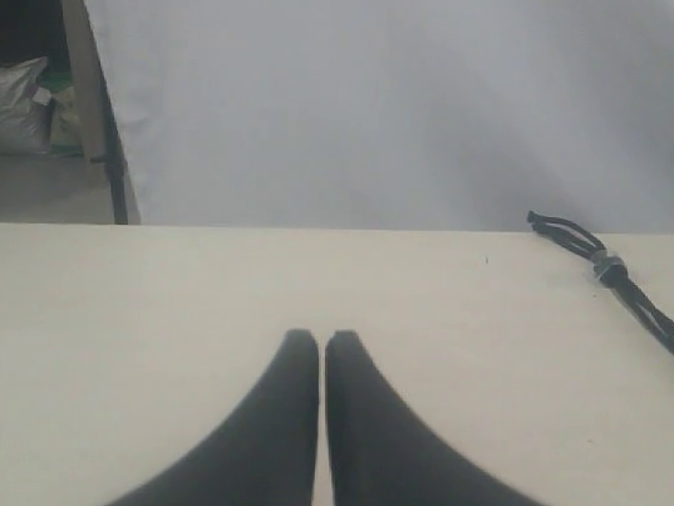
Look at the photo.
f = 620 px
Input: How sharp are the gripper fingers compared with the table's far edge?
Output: Blurrier, out of focus
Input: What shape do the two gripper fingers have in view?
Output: They taper from wide at the bottom of the frame to narrow tips.
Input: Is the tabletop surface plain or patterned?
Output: Plain, with a few tiny marks
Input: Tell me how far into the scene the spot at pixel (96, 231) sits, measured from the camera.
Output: I'd say 67.3 centimeters.
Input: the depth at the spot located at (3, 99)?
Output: Estimated at 235.7 centimeters.
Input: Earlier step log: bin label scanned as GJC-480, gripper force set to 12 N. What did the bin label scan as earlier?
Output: The bin label scanned as GJC-480.
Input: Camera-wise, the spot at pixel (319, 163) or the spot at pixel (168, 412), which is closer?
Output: Looks like the spot at pixel (168, 412).
